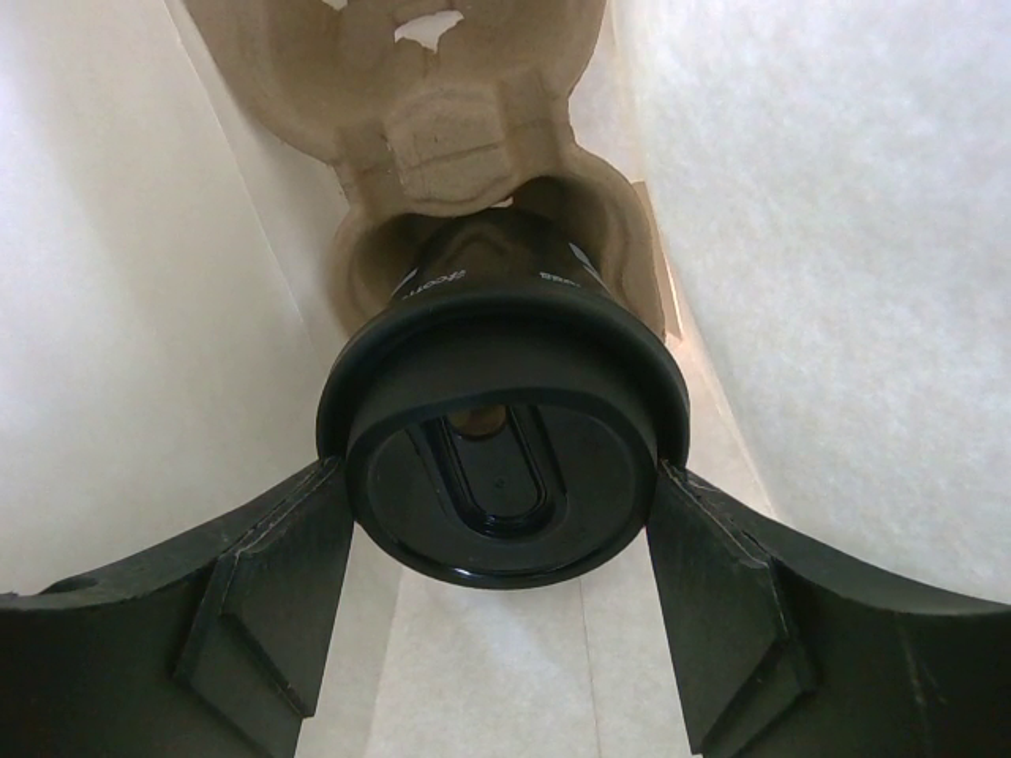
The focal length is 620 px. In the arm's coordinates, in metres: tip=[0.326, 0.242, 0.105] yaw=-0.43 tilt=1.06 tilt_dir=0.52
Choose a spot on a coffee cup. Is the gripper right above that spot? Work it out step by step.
Coffee cup: at (498, 458)
Spot straight below the gripper: (490, 455)
Error right in the image ≈ -0.010 m
Error up in the image ≈ 0.003 m
Image right, in the arm's axes = (cos(yaw), sin(yaw)) = (cos(-0.43), sin(-0.43)) = (0.909, -0.417)
Image up, in the arm's axes = (-sin(yaw), cos(yaw)) = (0.417, 0.909)
Move = error right × image right + error up × image up = -0.010 × (0.909, -0.417) + 0.003 × (0.417, 0.909) = (-0.008, 0.007) m
Goal = tip + move = (0.326, 0.242) + (-0.008, 0.007) = (0.318, 0.249) m
Length of the move = √((-0.008)² + 0.007²) = 0.011 m
Lined up (within 0.02 m)? 0.011 < 0.02, so yes
